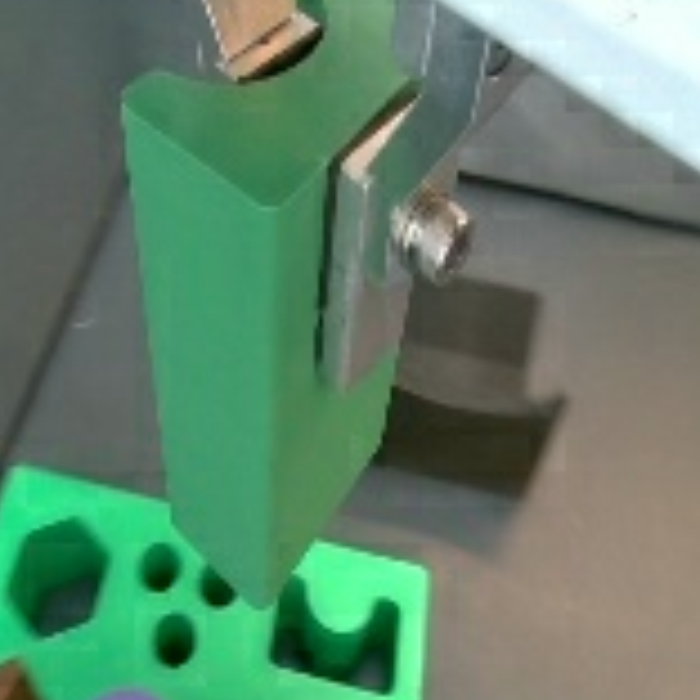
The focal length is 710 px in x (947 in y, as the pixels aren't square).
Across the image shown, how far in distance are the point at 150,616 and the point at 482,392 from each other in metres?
0.253

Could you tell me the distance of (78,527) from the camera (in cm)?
35.8

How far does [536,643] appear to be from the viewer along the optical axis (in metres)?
0.405

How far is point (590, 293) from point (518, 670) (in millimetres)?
245

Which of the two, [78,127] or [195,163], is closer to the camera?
[195,163]

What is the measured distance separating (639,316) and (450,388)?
0.532 ft

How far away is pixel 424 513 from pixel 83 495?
20.5 centimetres

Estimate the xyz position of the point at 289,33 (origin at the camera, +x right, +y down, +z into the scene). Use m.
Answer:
(-0.013, -0.048, 0.146)

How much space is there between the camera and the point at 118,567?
34.3 cm

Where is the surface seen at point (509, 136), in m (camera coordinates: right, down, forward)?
(0.125, -0.126, 0.595)

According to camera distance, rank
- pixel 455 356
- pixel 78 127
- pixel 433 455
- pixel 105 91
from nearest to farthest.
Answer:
pixel 433 455, pixel 455 356, pixel 78 127, pixel 105 91

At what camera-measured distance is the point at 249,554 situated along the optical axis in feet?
0.602

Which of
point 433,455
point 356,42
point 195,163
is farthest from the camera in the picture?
point 433,455

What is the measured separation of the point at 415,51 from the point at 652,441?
1.419 feet

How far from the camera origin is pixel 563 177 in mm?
596

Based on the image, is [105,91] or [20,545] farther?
[105,91]

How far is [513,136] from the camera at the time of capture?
23.42 inches

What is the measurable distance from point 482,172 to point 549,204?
0.192 ft

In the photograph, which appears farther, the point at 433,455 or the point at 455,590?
the point at 433,455

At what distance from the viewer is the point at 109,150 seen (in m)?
0.557

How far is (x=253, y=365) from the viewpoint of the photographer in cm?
14.0

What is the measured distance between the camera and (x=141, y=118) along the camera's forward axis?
124 millimetres

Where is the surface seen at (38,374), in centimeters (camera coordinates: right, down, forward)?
(-21.1, 1.2, 45.6)
